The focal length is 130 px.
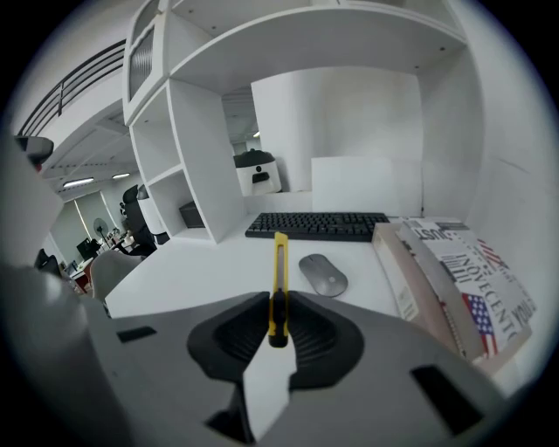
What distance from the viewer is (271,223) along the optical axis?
40.8 centimetres

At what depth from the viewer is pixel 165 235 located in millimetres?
848

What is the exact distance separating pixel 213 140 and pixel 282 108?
0.975m

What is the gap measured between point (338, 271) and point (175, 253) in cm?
49.1

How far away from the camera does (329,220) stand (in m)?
0.370

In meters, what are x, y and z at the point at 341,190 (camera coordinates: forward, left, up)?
(0.408, -0.200, 0.115)

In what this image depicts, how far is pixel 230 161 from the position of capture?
1.457 ft

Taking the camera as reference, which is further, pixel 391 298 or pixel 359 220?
pixel 359 220

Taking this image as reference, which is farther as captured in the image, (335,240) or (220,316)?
(335,240)

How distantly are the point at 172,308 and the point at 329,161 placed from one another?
0.584 m

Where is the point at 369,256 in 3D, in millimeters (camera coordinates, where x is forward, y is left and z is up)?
(255, -196, -68)

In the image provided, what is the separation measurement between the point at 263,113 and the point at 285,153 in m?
0.656

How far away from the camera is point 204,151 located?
1.076ft

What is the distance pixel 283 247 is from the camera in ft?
0.421

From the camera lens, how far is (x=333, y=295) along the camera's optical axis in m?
0.186

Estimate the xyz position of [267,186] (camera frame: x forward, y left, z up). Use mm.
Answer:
(1186, 119, 360)

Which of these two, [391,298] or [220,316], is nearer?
[220,316]

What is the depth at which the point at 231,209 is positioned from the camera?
0.466 m

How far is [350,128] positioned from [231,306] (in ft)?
2.700

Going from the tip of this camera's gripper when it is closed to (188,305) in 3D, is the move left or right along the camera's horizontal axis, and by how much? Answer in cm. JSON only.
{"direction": "left", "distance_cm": 17.9}

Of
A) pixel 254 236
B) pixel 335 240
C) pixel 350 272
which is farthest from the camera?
pixel 254 236

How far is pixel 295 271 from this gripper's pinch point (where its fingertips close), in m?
0.162

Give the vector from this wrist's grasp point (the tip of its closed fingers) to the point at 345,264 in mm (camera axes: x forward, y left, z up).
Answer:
(144, -141, -29)

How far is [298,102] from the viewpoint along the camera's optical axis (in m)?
0.759

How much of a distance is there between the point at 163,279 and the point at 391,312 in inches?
19.98

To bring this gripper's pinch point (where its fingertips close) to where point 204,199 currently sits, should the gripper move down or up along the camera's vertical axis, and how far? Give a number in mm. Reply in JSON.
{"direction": "up", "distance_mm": 128}

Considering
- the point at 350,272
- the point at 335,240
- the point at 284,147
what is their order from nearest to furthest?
the point at 350,272, the point at 335,240, the point at 284,147
